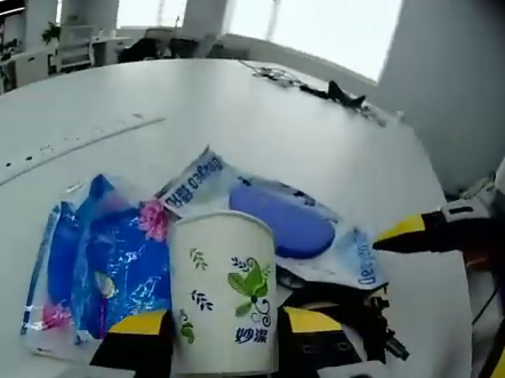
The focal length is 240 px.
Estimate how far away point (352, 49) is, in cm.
155.2
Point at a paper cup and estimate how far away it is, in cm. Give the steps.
Location: (221, 250)
Opposite edges: (171, 294), (274, 291)
Apparent span = sqrt((274 - 171)^2 + (294 - 291)^2) = 103 px
Actual span ≈ 5.1 cm
Distance from the camera = focal length * actual span / apparent span = 240 * 5.1 / 103 = 11.9 cm
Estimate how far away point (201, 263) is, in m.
0.11
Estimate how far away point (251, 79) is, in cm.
79.6
